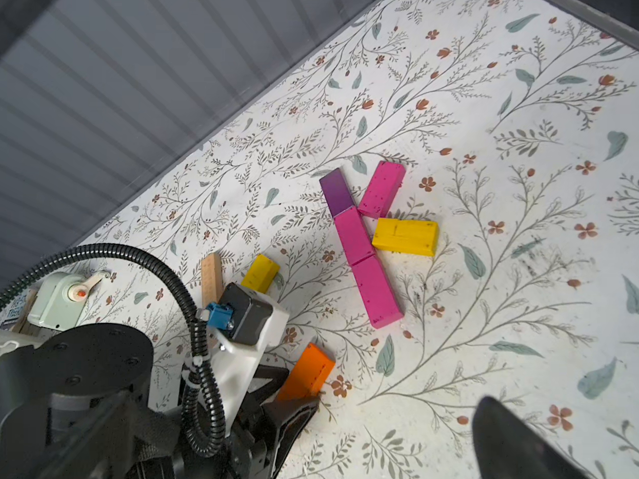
**Question:** Horizontally speaking, would a leftward step take the gripper toward the slanted pink block at (351, 228)? (Y/N)
**Answer:** N.

**Question:** For the orange block at (314, 367) to reach the slanted pink block at (351, 228), which vertical direction in the image does it need to move?
**Answer:** up

**Question:** Looking at this photo, which direction (right or left) should the gripper shift to line up with the yellow block at (402, 235)?
**Answer:** right

**Question:** quick one: in the image, would the orange block at (314, 367) go down or up to get to the yellow block at (402, 235)?
**Answer:** up

